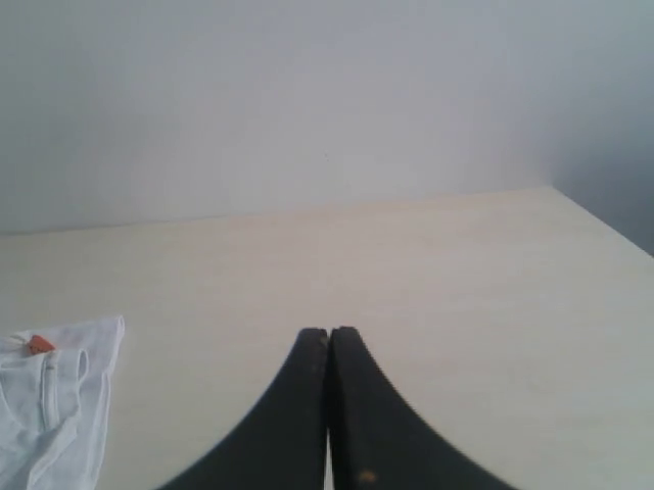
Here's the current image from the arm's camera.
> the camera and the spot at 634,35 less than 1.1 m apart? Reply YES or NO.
YES
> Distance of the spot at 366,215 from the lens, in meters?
0.688 m
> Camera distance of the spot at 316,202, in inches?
27.9 in
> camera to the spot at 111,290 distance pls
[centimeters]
54.7 cm
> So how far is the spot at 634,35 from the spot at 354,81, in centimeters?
35.4 cm
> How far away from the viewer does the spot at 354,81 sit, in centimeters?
62.0 cm
